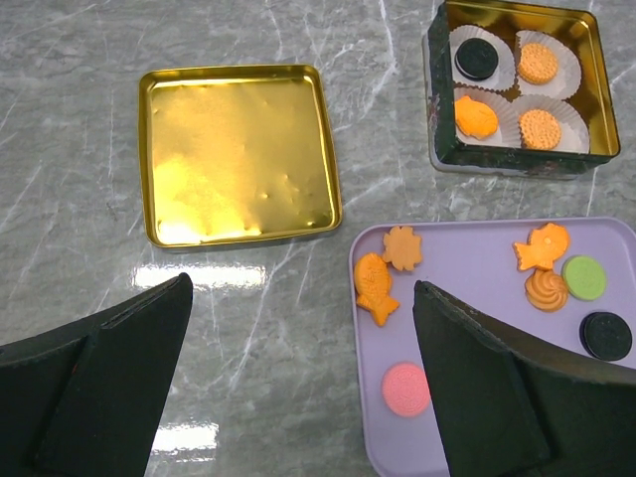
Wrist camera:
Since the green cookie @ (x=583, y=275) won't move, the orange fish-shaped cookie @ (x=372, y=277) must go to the right in the image to meet it.
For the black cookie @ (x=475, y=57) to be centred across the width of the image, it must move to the left.
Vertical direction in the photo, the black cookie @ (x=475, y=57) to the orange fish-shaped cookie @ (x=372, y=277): down.
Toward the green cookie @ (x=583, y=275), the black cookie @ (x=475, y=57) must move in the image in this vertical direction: down.
